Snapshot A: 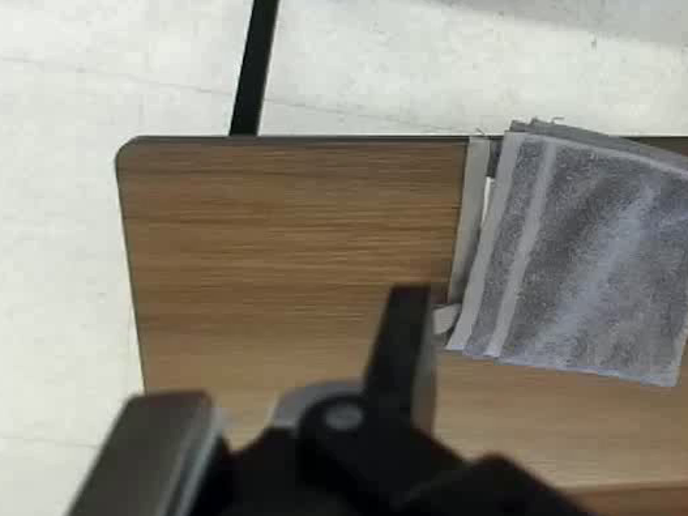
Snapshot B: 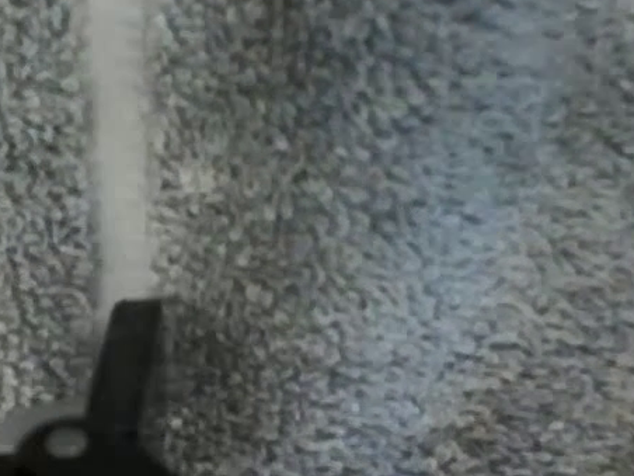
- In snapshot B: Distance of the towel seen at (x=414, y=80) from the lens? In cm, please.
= 15
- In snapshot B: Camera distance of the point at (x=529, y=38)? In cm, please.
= 15
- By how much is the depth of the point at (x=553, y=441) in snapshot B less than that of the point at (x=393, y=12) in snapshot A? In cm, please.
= 116
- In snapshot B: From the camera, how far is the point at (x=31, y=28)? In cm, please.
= 15
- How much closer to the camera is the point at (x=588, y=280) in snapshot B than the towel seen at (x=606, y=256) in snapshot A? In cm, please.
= 47
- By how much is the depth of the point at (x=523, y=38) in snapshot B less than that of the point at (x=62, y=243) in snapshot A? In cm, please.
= 142
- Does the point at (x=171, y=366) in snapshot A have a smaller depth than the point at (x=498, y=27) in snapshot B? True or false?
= False
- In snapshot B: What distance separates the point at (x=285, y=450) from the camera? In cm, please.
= 17
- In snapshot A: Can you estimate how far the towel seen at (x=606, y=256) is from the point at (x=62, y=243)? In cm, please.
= 111
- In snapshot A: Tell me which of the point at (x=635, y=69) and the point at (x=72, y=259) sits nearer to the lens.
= point at (x=635, y=69)
